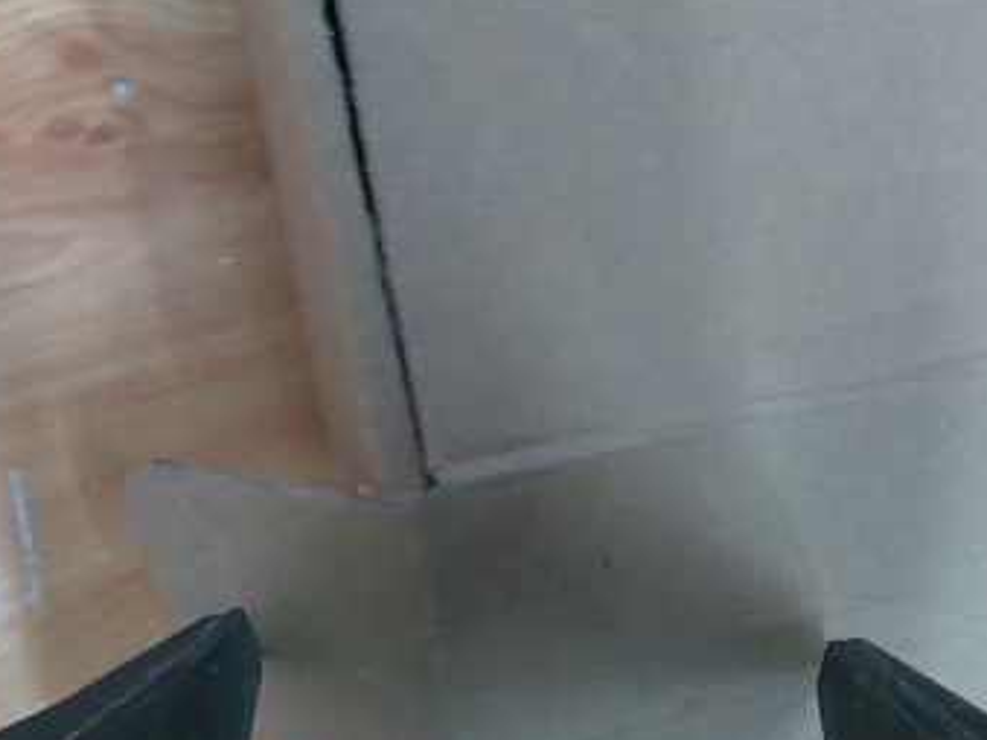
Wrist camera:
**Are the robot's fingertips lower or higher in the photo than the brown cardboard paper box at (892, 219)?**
The robot's fingertips are lower in the photo.

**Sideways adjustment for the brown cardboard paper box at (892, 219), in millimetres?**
Maybe 43 mm right.

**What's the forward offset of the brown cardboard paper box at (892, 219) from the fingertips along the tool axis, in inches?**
Around 1.4 in to go.

